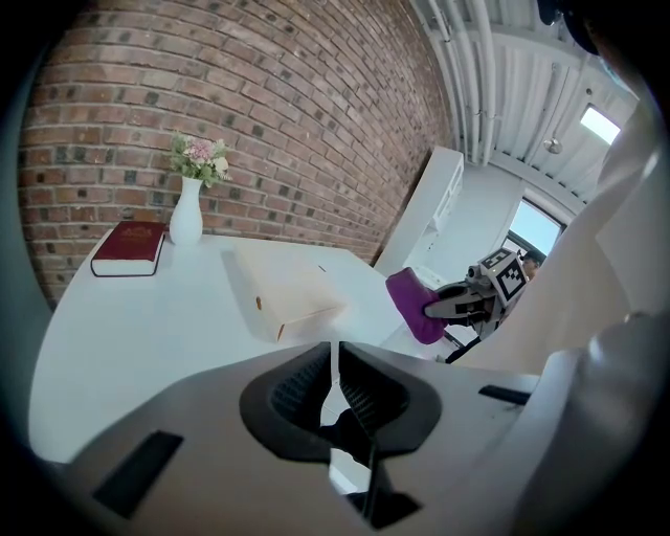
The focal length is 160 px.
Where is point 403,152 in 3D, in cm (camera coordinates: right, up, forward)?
(52.8, 89.1, 104.0)

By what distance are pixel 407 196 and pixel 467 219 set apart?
1345mm

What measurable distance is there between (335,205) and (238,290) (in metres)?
0.722

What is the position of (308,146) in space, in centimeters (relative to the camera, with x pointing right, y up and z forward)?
(-12.2, 51.9, 58.9)

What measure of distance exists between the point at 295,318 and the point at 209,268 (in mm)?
298

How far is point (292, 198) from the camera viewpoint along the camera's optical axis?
0.689 meters

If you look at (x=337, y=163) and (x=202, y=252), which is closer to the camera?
(x=202, y=252)

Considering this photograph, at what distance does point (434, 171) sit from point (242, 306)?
1754mm

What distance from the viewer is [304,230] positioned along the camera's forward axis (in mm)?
842

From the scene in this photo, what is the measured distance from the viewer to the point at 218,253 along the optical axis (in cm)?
44.1

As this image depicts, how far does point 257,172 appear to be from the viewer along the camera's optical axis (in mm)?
518

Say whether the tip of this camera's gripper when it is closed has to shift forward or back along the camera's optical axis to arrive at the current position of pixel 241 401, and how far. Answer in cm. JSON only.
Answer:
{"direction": "back", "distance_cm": 6.9}

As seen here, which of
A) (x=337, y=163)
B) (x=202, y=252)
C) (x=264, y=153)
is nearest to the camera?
(x=202, y=252)

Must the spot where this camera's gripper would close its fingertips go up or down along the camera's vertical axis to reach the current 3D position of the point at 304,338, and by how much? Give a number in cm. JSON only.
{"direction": "down", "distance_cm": 11.2}

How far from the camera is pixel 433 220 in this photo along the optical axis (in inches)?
53.48

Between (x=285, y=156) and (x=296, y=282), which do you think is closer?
(x=296, y=282)

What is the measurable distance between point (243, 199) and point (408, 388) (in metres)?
0.698

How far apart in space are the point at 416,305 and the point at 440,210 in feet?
5.098

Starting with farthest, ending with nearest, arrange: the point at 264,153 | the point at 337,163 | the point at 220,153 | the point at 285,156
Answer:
1. the point at 337,163
2. the point at 285,156
3. the point at 264,153
4. the point at 220,153

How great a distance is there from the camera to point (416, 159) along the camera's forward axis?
3.970ft

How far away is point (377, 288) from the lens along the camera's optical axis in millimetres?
786

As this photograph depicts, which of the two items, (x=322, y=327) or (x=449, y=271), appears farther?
(x=449, y=271)

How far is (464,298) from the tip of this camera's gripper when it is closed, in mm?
241

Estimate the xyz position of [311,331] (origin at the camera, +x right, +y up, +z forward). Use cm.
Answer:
(-6.0, -15.9, 36.2)

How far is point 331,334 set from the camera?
0.387 metres

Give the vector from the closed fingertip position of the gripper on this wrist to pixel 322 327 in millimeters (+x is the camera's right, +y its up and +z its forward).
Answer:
(-43, -107, 284)

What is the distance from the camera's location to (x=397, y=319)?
59.4cm
